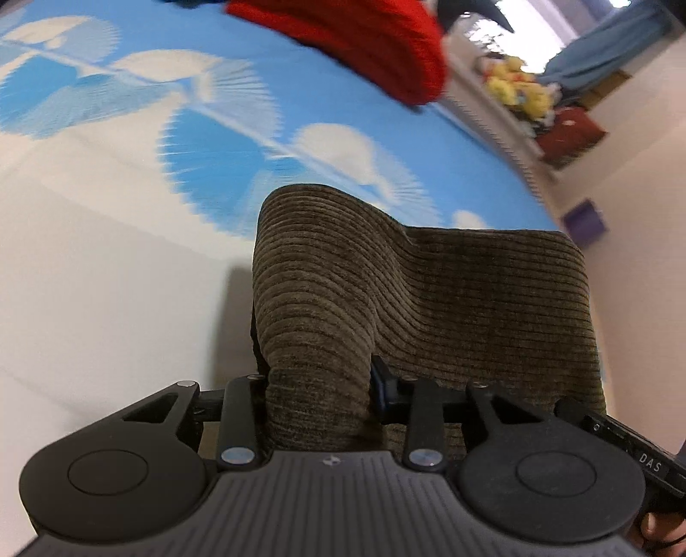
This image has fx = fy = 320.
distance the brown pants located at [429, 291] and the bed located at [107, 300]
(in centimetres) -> 22.9 cm
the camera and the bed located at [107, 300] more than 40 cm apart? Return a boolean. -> false
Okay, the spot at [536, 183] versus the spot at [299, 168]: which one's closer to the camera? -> the spot at [299, 168]
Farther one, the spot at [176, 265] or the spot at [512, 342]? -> the spot at [176, 265]
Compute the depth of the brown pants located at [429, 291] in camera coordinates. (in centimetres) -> 19.1 cm
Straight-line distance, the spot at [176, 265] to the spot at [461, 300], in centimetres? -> 21.9 cm
